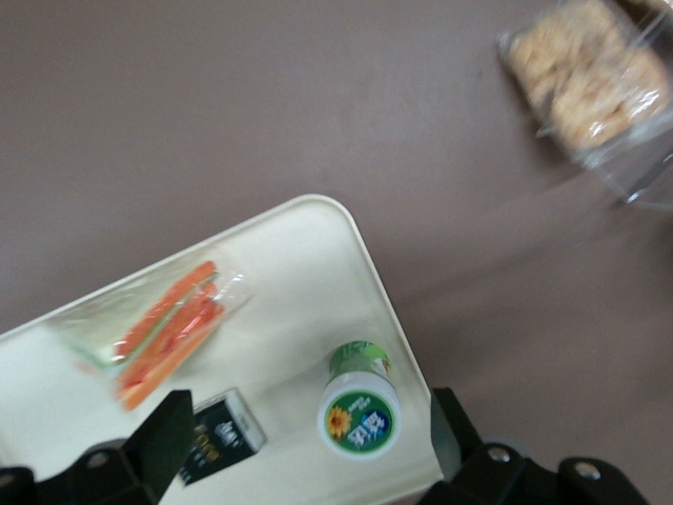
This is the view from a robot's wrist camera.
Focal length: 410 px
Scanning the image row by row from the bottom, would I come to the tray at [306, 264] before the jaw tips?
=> No.
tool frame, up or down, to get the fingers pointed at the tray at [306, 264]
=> For pointing at the tray at [306, 264], the required vertical shift in the gripper's frame is up.
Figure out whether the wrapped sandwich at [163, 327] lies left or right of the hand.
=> Compared with the jaws, the wrapped sandwich at [163, 327] is off to the left.
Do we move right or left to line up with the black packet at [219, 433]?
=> For alignment with the black packet at [219, 433], the direction of travel is left.
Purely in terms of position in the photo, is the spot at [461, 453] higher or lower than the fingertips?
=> In the photo, the spot at [461, 453] appears lower than the fingertips.
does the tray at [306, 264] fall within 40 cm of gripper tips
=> yes
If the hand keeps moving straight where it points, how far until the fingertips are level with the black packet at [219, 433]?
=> The along-axis distance from the fingertips to the black packet at [219, 433] works out to 15.9 cm.
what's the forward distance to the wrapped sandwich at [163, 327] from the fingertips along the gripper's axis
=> The forward offset of the wrapped sandwich at [163, 327] from the gripper's fingertips along the gripper's axis is 12.3 cm.
